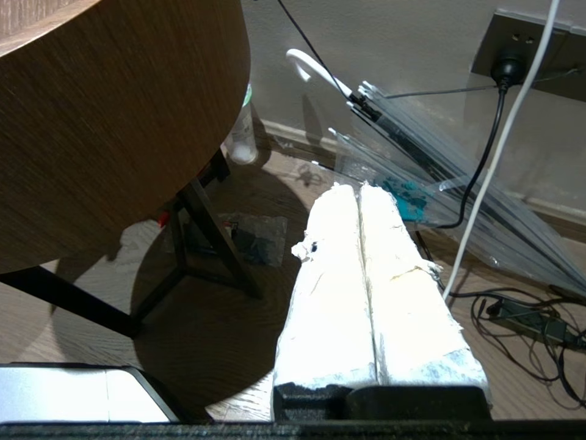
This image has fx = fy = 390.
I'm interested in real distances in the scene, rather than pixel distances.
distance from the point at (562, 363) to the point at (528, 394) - 0.08m
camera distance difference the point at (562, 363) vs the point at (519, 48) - 0.18m
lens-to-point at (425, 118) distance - 0.63m
